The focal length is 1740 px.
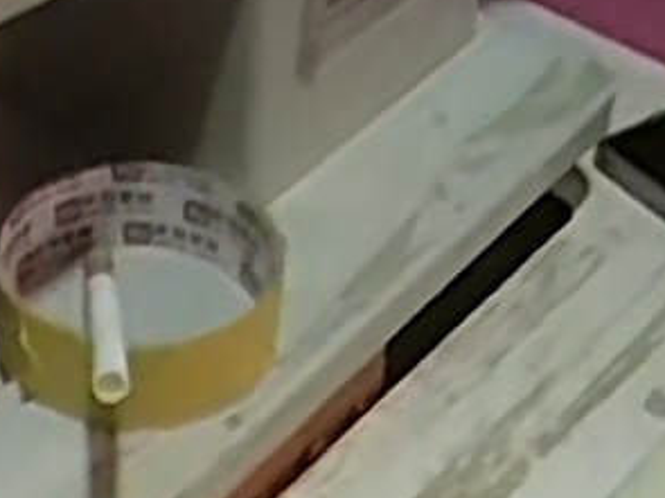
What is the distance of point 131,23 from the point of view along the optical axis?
20.19 inches

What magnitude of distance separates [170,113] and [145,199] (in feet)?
0.09

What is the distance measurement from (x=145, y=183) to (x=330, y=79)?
72 millimetres

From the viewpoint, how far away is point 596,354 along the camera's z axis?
0.59 metres

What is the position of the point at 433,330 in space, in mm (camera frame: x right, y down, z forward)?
(33, 27, 576)

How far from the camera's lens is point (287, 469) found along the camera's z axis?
0.53 m

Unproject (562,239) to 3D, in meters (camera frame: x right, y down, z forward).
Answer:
(0.083, -0.003, 0.647)

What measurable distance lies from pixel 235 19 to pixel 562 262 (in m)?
0.19

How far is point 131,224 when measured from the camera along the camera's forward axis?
1.717ft

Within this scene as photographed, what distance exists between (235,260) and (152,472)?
82 millimetres

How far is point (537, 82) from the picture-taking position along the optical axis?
608mm

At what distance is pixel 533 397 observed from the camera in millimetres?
568

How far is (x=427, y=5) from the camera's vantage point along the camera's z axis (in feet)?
1.92

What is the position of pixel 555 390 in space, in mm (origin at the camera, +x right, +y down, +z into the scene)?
(71, 46, 571)

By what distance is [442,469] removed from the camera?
1.800ft

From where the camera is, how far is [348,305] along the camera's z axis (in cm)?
51.0

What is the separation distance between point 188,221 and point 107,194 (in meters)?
0.03
